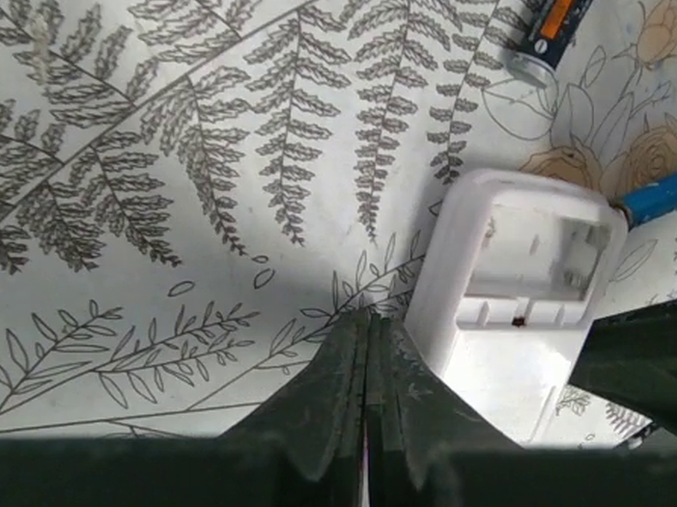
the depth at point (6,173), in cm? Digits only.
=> 10.4
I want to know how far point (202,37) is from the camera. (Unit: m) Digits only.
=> 0.110
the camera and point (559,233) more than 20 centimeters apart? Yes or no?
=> no
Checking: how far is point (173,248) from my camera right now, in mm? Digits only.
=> 123
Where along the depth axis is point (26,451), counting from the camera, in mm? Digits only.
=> 35
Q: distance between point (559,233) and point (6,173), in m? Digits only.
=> 0.119
